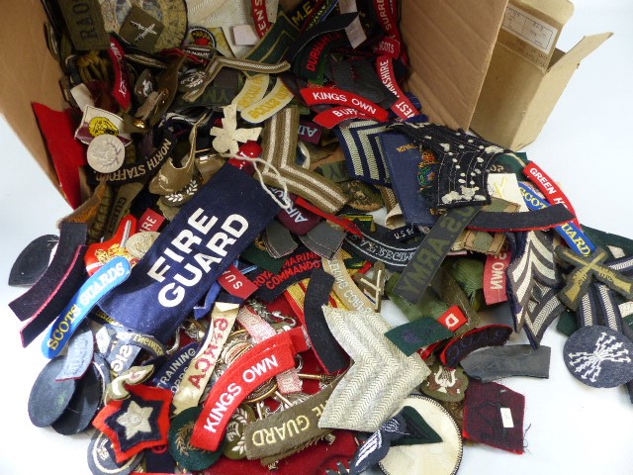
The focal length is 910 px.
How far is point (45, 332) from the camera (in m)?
0.70
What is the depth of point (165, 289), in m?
0.70
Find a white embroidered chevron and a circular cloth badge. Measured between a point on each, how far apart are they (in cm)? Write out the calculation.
White embroidered chevron: at (368, 372), depth ≈ 65.8 cm
Circular cloth badge: at (185, 444), depth ≈ 63.7 cm
Difference across the image ≈ 13.8 cm
Depth difference = 65.8 - 63.7 = 2.1 cm
Total distance = sqrt(difference across the image^2 + depth difference^2) = sqrt(13.8^2 + 2.1^2) = 14.0 cm
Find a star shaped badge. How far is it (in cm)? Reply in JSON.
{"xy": [135, 421], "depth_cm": 63.9}
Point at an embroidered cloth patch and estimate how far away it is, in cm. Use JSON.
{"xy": [192, 254], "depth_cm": 71.4}
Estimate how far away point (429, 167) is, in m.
0.75
